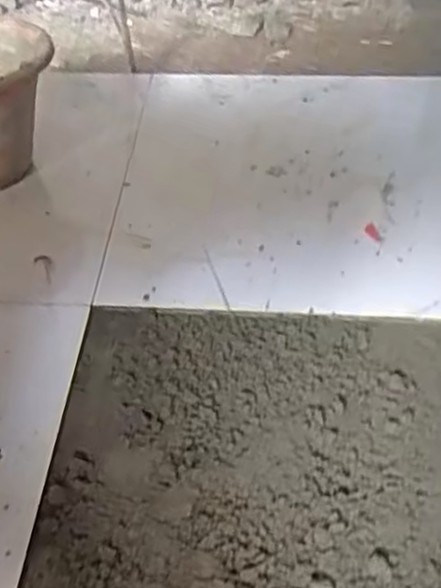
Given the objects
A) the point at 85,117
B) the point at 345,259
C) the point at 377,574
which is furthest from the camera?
the point at 85,117

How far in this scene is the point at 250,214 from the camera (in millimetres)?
934

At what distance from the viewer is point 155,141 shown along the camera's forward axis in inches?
43.85

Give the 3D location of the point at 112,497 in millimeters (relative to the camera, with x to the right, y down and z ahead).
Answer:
(-96, 180, 581)

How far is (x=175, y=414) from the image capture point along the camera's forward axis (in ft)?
2.160

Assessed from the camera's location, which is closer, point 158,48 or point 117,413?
point 117,413

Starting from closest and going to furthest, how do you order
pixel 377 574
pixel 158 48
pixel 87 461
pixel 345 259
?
pixel 377 574 < pixel 87 461 < pixel 345 259 < pixel 158 48

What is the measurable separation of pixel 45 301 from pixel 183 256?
17.6cm

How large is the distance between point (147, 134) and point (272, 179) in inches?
10.05

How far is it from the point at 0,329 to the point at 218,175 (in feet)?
1.407

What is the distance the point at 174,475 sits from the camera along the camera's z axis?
60.4 cm

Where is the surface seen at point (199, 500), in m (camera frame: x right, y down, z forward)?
(-0.018, 0.182, 0.584)

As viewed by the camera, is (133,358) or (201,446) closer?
(201,446)

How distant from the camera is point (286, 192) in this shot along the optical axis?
97.7 centimetres

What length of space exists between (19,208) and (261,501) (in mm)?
579

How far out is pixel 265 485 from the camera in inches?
23.60

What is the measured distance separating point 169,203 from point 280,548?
0.554m

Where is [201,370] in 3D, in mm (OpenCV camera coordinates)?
(-20, 80, 704)

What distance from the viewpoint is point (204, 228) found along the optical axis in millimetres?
896

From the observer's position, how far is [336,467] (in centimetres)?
61.6

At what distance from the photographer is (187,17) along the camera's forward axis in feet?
5.619

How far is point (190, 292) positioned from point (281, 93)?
57.6 centimetres

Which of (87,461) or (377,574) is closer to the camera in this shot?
(377,574)
